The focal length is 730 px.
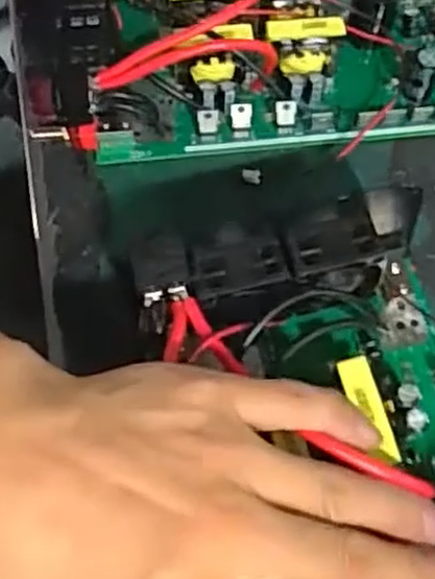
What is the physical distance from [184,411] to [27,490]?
0.052m

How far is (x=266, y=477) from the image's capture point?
0.820ft

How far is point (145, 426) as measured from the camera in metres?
0.249

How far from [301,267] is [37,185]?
0.159 metres

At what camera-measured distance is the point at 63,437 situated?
0.799ft

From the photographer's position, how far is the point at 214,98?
369mm

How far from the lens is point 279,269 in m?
0.304

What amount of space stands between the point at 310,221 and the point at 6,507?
0.154m

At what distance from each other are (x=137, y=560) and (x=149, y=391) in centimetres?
5.0

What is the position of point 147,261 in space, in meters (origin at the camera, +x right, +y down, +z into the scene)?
(-0.028, -0.012, 0.304)

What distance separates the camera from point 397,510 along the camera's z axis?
0.267 metres

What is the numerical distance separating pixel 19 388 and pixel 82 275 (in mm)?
121

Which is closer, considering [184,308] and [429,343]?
[184,308]

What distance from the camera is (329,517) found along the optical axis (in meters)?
0.258

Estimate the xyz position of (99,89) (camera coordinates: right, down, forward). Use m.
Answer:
(-0.057, -0.097, 0.346)

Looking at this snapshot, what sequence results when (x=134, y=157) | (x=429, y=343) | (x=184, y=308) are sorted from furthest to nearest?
(x=134, y=157) > (x=429, y=343) > (x=184, y=308)

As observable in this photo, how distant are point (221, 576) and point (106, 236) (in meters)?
0.184

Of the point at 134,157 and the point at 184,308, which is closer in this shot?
the point at 184,308

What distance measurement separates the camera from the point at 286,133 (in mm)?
380

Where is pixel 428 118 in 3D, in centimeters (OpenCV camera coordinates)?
(11.3, -9.1, 37.6)

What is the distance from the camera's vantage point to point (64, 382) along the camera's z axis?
0.261 m

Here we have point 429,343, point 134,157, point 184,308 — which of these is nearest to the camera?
point 184,308
